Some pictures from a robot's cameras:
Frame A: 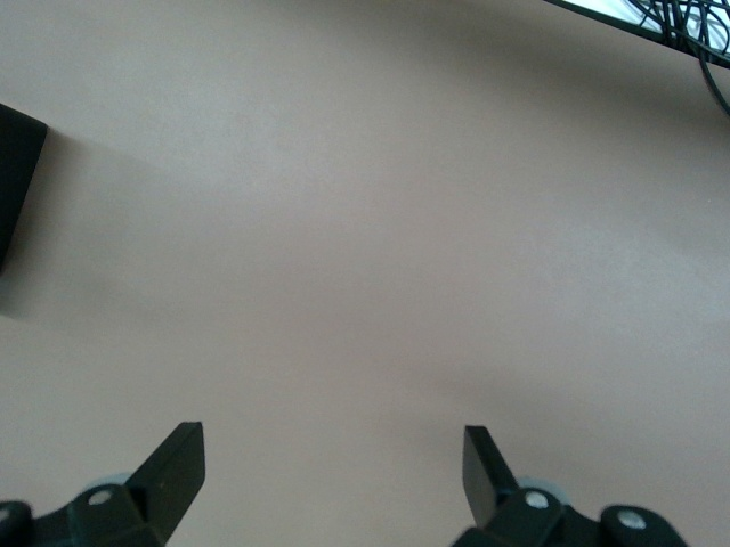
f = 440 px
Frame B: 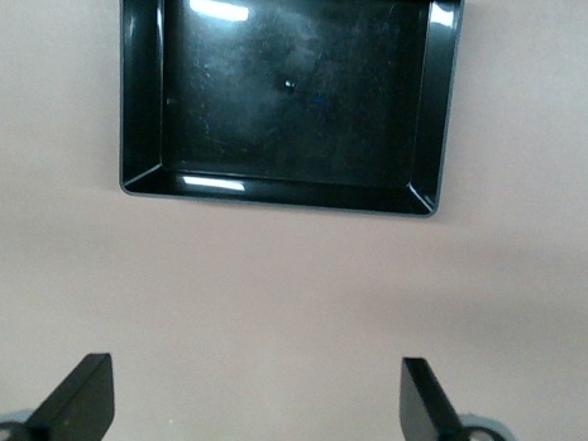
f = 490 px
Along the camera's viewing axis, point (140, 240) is 61.3cm out.
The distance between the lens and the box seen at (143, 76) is 52.8cm.
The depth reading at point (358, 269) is 60.6cm.
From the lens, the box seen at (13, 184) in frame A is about 53.5cm away.
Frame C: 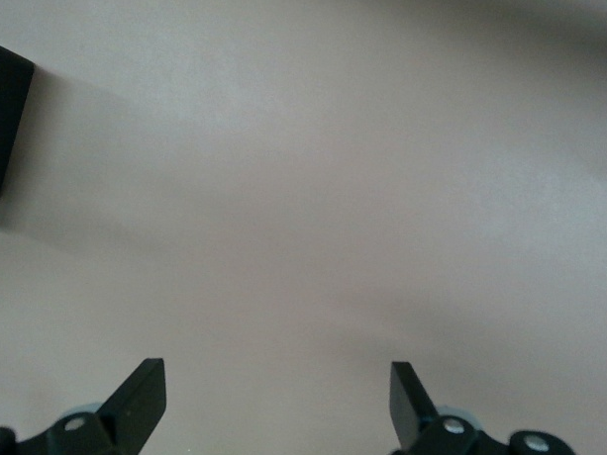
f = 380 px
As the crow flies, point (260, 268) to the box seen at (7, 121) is 41.3cm.
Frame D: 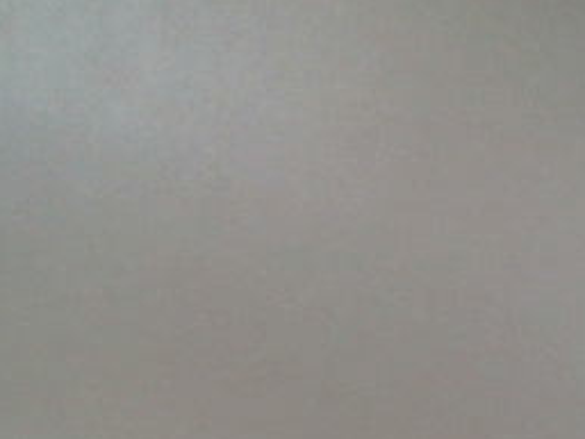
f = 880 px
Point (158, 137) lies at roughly 57.8cm from the camera.
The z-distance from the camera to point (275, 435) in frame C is 60.6cm.
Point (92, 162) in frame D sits 58.1cm from the camera.
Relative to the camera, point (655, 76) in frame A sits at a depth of 54.1cm.
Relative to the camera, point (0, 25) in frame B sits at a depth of 55.9cm.
